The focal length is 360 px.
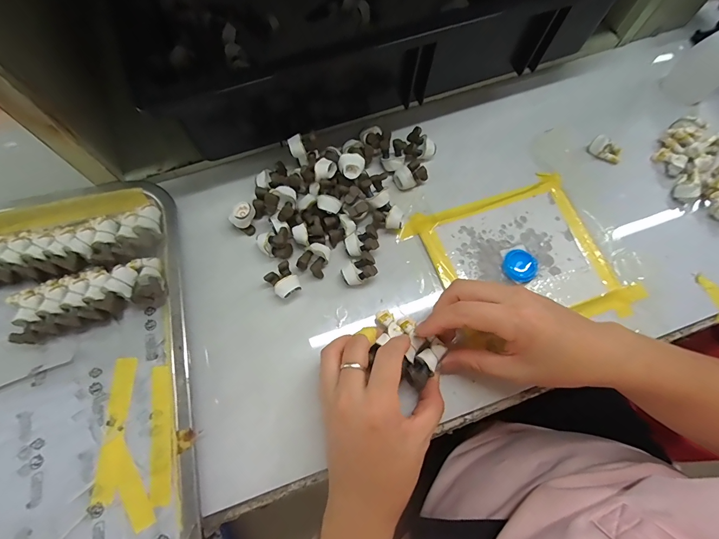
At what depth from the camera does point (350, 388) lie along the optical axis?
24.0cm

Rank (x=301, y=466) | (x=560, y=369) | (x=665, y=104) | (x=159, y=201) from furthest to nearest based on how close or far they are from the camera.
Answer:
1. (x=665, y=104)
2. (x=159, y=201)
3. (x=301, y=466)
4. (x=560, y=369)

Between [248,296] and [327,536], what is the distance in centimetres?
18.7

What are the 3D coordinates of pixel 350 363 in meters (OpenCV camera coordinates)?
(-0.006, 0.065, 0.249)

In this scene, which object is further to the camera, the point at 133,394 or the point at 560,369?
the point at 133,394

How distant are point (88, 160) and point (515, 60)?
15.88 inches

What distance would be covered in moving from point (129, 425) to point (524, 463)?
1.161ft

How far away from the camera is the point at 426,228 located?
335mm

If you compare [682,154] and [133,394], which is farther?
[682,154]

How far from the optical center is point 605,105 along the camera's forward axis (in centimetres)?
39.2

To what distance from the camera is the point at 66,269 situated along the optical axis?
0.292 metres

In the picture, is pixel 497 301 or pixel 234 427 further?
pixel 234 427

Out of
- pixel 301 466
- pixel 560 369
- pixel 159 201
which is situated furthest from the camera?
pixel 159 201

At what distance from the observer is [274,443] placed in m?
0.281

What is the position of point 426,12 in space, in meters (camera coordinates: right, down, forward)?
(0.072, -0.277, 0.388)

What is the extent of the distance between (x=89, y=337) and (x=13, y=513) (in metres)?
0.125

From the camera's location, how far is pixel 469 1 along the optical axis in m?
0.393

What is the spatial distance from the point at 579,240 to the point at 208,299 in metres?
0.341

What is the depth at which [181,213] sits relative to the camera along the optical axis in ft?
1.098

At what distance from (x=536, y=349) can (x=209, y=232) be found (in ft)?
0.920

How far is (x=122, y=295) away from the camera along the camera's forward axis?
287 millimetres

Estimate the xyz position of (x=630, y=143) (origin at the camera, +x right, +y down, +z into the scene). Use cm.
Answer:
(28.7, -13.4, 38.3)

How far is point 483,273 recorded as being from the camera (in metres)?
0.324
